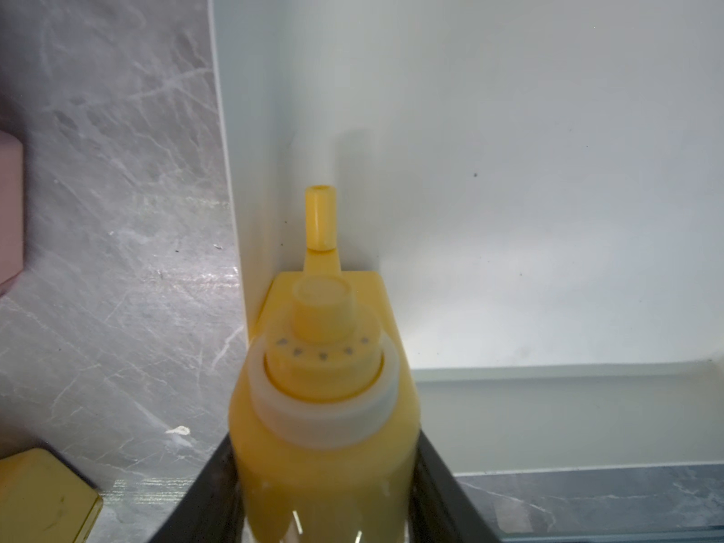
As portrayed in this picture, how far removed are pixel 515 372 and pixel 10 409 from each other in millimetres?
279

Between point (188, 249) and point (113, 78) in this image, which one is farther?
point (188, 249)

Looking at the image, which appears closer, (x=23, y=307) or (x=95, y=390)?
(x=23, y=307)

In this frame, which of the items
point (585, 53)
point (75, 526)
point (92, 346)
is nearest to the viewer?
point (585, 53)

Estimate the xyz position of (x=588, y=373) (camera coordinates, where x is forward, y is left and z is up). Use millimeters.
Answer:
(192, -127, -54)

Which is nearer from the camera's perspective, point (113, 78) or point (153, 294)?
point (113, 78)

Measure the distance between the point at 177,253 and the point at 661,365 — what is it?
26.7 centimetres

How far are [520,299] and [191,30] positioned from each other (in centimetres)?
17.0

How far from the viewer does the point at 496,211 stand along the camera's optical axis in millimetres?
135

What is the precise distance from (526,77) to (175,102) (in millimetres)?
125

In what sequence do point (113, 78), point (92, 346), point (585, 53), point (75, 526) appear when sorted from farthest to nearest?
point (75, 526) > point (92, 346) > point (585, 53) > point (113, 78)

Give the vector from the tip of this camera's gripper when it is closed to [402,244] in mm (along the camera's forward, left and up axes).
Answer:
(40, -28, 60)

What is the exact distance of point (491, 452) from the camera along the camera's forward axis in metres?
0.158

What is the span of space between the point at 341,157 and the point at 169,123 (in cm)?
6.4

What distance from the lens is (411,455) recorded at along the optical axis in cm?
7.1

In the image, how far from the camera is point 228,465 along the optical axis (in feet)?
0.240

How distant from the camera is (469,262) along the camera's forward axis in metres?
0.145

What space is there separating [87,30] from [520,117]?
0.151 m

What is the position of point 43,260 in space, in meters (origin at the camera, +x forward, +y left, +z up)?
(0.114, 0.136, 0.004)

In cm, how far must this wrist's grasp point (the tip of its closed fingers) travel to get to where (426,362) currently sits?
8.7

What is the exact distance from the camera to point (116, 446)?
0.551 ft

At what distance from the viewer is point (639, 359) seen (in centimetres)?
19.2

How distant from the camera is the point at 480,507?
9.89 inches

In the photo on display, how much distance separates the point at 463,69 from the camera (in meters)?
0.109

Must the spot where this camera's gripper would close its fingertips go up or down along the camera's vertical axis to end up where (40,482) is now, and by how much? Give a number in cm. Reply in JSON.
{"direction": "down", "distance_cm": 6.2}

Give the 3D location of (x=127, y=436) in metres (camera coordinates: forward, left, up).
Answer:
(0.166, 0.139, -0.091)

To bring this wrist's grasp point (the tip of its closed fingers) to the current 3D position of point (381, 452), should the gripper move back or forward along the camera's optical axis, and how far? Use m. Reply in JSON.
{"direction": "back", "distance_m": 0.030}
